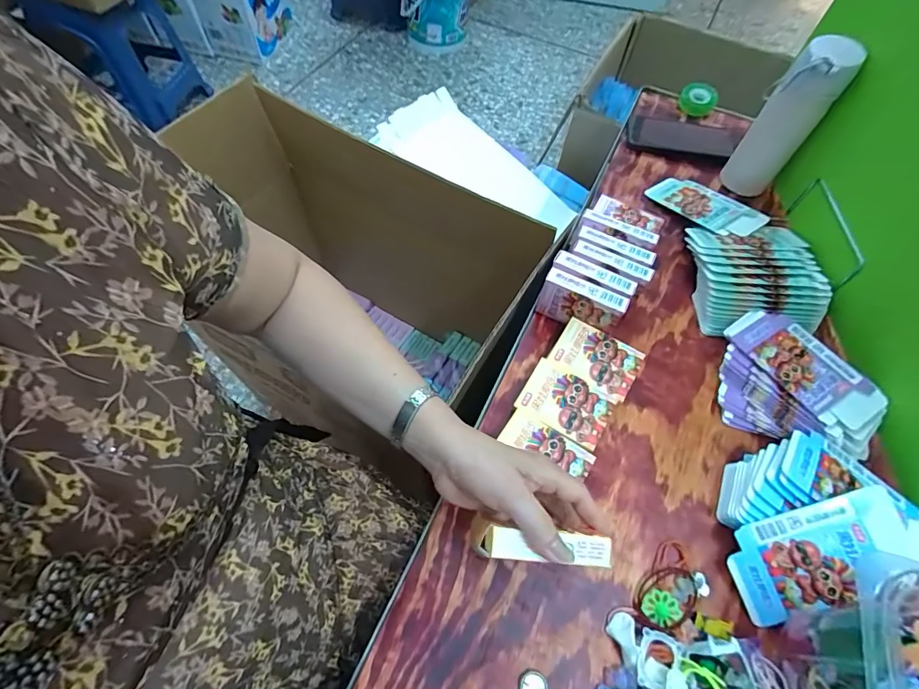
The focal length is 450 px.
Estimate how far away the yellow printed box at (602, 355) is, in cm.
50.6
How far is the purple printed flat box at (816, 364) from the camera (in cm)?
49.0
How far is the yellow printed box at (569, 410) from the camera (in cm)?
47.8
